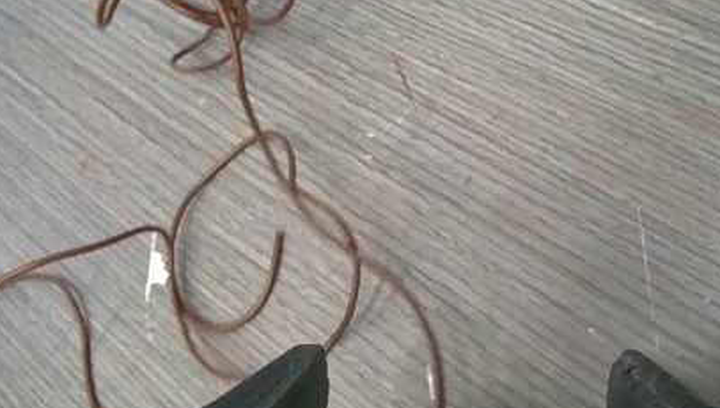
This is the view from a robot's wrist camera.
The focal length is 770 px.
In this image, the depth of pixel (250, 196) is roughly 9.0 inches.
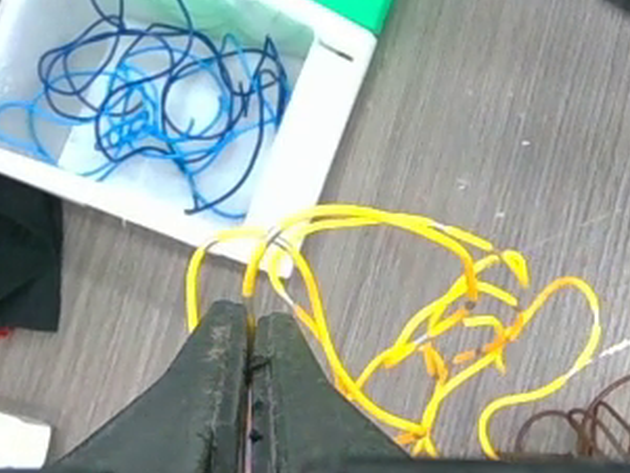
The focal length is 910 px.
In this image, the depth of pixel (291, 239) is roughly 16.5 inches.
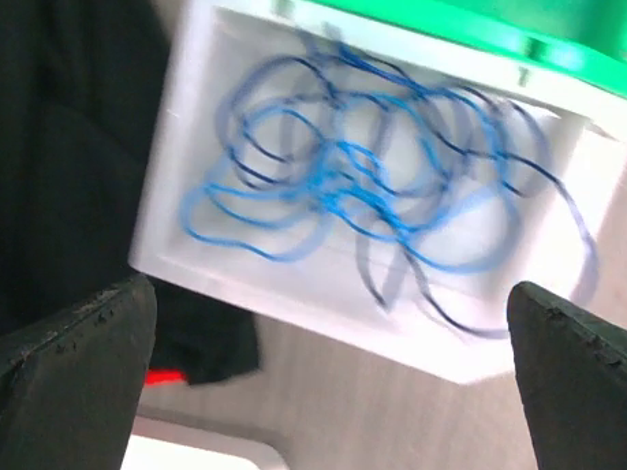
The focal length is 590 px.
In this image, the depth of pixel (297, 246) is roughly 11.5 inches.
